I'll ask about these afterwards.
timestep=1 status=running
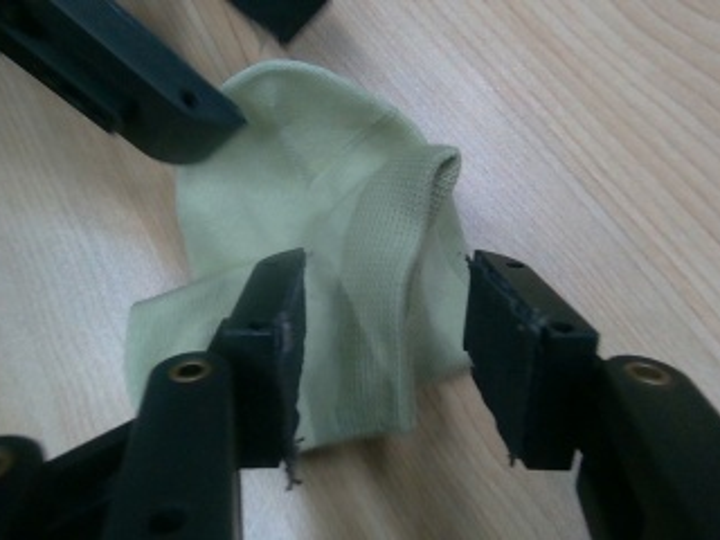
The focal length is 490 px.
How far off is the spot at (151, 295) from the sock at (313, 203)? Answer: Roughly 5.4 cm in a straight line.
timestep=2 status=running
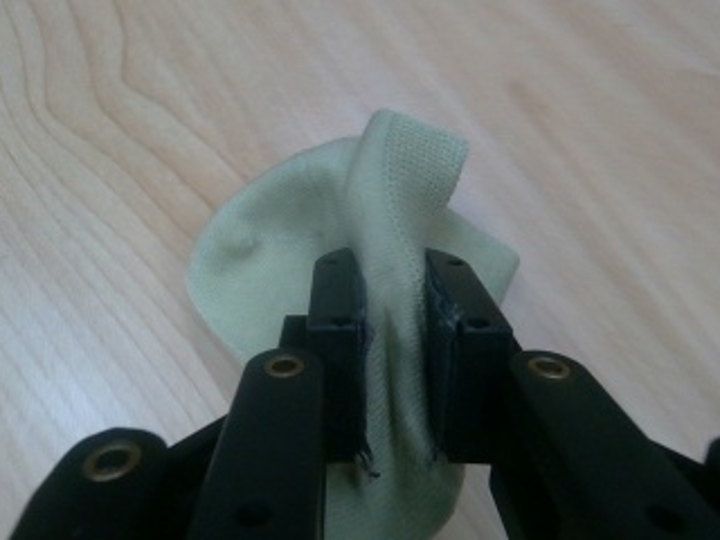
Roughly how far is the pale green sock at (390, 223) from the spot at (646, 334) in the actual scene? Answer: It's about 9.5 cm.
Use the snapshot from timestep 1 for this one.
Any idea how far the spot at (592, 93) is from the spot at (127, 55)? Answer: ~13.8 cm
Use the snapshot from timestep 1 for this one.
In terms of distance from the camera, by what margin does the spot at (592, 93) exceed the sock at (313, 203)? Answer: 2.9 cm behind.
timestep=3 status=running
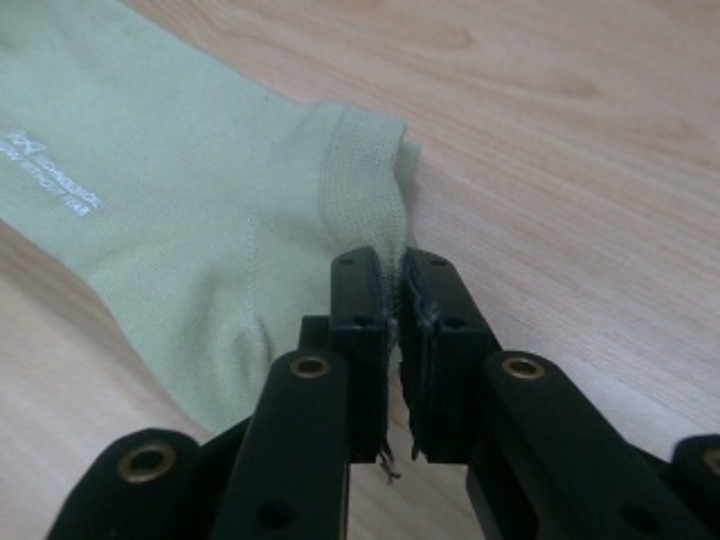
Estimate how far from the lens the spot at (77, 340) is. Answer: The depth is 15.1 cm.
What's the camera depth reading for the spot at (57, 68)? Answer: Roughly 16.3 cm from the viewpoint.
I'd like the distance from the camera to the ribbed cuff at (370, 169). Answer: Depth: 11.6 cm.
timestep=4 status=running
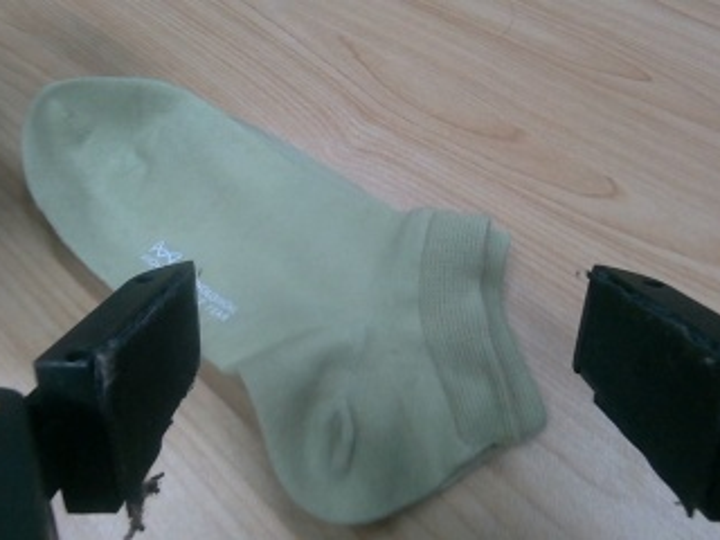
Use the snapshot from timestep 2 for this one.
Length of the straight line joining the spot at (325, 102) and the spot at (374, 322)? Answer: It comes to 9.6 cm.
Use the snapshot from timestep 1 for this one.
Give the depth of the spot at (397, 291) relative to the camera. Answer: About 9.4 cm.
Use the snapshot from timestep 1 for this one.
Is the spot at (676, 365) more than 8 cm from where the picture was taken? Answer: Yes
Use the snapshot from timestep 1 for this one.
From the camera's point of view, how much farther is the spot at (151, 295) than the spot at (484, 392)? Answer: Roughly 4.5 cm.
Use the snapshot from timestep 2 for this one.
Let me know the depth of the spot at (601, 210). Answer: It's about 15.6 cm away.
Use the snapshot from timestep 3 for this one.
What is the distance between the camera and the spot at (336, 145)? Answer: 12.0 cm from the camera.
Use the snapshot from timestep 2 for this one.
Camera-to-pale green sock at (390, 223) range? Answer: Somewhere near 9.4 cm.
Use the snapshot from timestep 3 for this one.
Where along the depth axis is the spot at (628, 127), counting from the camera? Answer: 17.8 cm or so.
